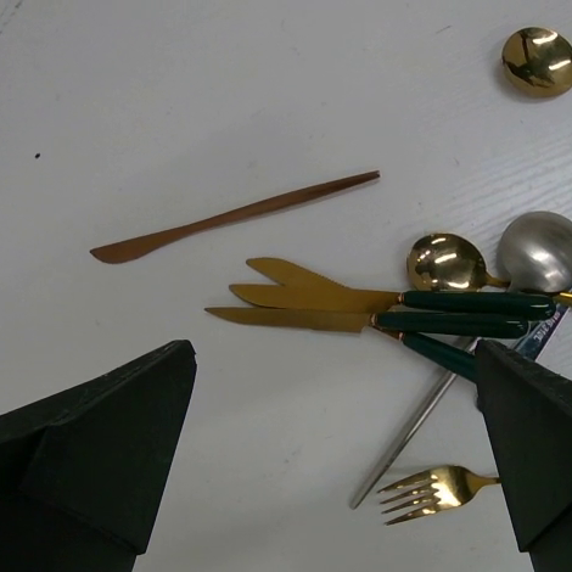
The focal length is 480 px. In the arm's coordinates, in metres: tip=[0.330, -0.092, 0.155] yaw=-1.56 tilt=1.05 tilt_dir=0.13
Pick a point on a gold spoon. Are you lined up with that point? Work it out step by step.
Gold spoon: at (443, 259)
Going straight down, the gripper lands at: (389, 360)
Error right in the picture: about 0.035 m
Error up in the picture: about 0.056 m
Picture right, in the arm's axes = (cos(yaw), sin(yaw)) = (cos(-1.56), sin(-1.56)) = (0.011, -1.000)
Picture up, in the arm's axes = (-sin(yaw), cos(yaw)) = (1.000, 0.011)
Move = error right * picture right + error up * picture up = 0.035 * (0.011, -1.000) + 0.056 * (1.000, 0.011) = (0.056, -0.034) m
Target = tip + move = (0.330, -0.092) + (0.056, -0.034) = (0.386, -0.126) m
Length of the move = sqrt(0.056^2 + (-0.034)^2) = 0.066 m
Lined up (within 0.02 m)? 0.066 >= 0.02, so no
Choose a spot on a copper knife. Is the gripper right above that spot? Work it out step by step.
Copper knife: at (237, 217)
Going straight down, the gripper lands at: (389, 360)
Error right in the picture: about -0.098 m
Error up in the picture: about 0.095 m
Picture right, in the arm's axes = (cos(yaw), sin(yaw)) = (cos(-1.56), sin(-1.56)) = (0.011, -1.000)
Picture up, in the arm's axes = (-sin(yaw), cos(yaw)) = (1.000, 0.011)
Move = error right * picture right + error up * picture up = -0.098 * (0.011, -1.000) + 0.095 * (1.000, 0.011) = (0.094, 0.099) m
Target = tip + move = (0.330, -0.092) + (0.094, 0.099) = (0.424, 0.007) m
Length of the move = sqrt(0.094^2 + 0.099^2) = 0.137 m
Lined up (within 0.02 m)? 0.137 >= 0.02, so no
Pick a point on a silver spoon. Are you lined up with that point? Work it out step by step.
Silver spoon: at (543, 251)
Going straight down, the gripper lands at: (389, 360)
Error right in the picture: about 0.090 m
Error up in the picture: about 0.059 m
Picture right, in the arm's axes = (cos(yaw), sin(yaw)) = (cos(-1.56), sin(-1.56)) = (0.011, -1.000)
Picture up, in the arm's axes = (-sin(yaw), cos(yaw)) = (1.000, 0.011)
Move = error right * picture right + error up * picture up = 0.090 * (0.011, -1.000) + 0.059 * (1.000, 0.011) = (0.060, -0.089) m
Target = tip + move = (0.330, -0.092) + (0.060, -0.089) = (0.390, -0.181) m
Length of the move = sqrt(0.060^2 + (-0.089)^2) = 0.107 m
Lined up (within 0.02 m)? 0.107 >= 0.02, so no
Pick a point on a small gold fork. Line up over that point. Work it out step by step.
Small gold fork: at (437, 492)
Going straight down, the gripper lands at: (389, 360)
Error right in the picture: about 0.027 m
Error up in the picture: about -0.075 m
Picture right, in the arm's axes = (cos(yaw), sin(yaw)) = (cos(-1.56), sin(-1.56)) = (0.011, -1.000)
Picture up, in the arm's axes = (-sin(yaw), cos(yaw)) = (1.000, 0.011)
Move = error right * picture right + error up * picture up = 0.027 * (0.011, -1.000) + (-0.075) * (1.000, 0.011) = (-0.075, -0.028) m
Target = tip + move = (0.330, -0.092) + (-0.075, -0.028) = (0.255, -0.120) m
Length of the move = sqrt((-0.075)^2 + (-0.028)^2) = 0.080 m
Lined up before the move (within 0.02 m)? 0.080 >= 0.02, so no
